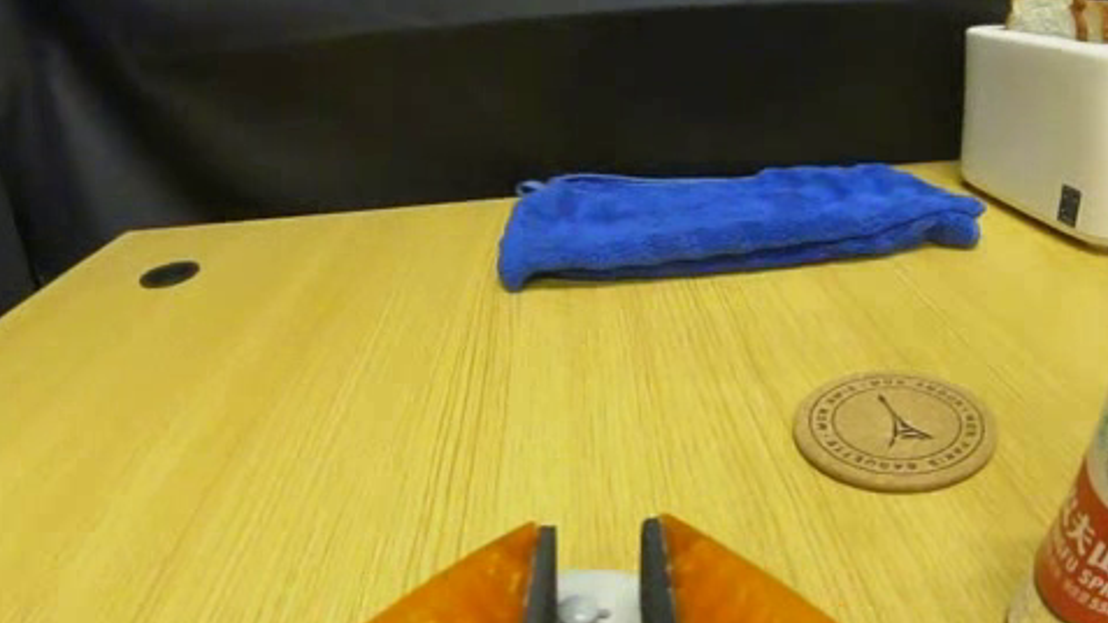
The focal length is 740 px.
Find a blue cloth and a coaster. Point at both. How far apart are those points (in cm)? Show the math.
Blue cloth: pixel (600, 224), depth ≈ 53.0 cm
Coaster: pixel (888, 428), depth ≈ 28.6 cm
Offset in the image plane ≈ 15.8 cm
Depth offset = 53.0 − 28.6 = 24.4 cm
Distance = √(offset in the image plane² + depth offset²) = √(15.8² + 24.4²) = 29.1 cm
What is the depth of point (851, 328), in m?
0.387
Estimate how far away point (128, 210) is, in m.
0.705
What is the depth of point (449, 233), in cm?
59.9
